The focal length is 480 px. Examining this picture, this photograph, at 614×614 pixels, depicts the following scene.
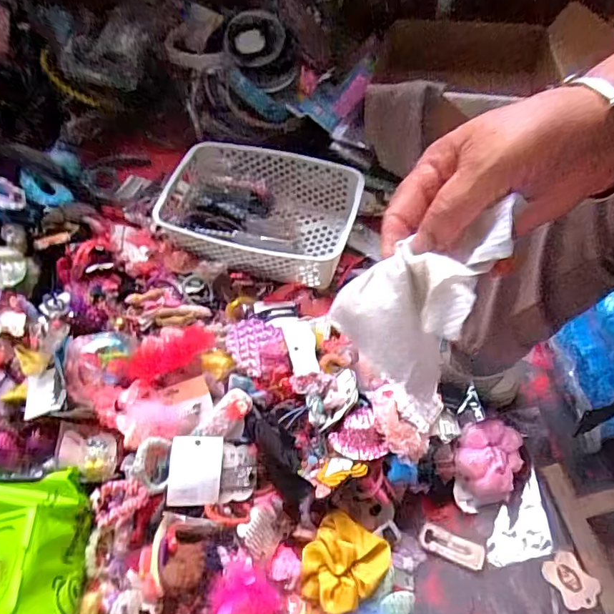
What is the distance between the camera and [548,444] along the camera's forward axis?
0.642m

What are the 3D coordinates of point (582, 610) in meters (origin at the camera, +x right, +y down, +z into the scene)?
(0.317, 0.349, 0.531)

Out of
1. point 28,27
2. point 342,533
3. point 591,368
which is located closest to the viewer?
point 342,533

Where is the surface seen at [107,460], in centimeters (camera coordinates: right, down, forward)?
(-22.8, 17.6, 53.9)

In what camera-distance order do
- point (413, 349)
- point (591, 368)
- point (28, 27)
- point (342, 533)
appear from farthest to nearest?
point (28, 27) → point (591, 368) → point (342, 533) → point (413, 349)

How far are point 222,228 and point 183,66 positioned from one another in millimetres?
318

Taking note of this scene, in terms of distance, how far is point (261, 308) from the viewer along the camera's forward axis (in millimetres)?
725

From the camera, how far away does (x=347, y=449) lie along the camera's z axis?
0.536 meters

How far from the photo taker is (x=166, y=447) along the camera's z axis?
21.05 inches

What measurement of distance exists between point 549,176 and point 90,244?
67.9 centimetres

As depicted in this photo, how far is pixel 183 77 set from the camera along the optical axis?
2.877ft

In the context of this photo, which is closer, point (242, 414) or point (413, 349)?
point (413, 349)

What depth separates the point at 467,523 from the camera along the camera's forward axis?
58.1 centimetres

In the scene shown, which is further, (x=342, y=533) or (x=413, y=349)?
(x=342, y=533)

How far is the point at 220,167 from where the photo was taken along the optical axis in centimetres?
82.4

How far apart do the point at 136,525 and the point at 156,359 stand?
0.183 m

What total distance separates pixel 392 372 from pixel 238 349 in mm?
407

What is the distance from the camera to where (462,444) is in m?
0.586

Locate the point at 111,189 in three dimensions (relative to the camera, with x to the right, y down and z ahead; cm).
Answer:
(-34.6, -20.9, 85.4)

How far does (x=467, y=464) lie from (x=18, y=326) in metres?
0.612

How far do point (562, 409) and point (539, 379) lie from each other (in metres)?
0.053

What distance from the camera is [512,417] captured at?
659mm

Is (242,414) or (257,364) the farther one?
(257,364)
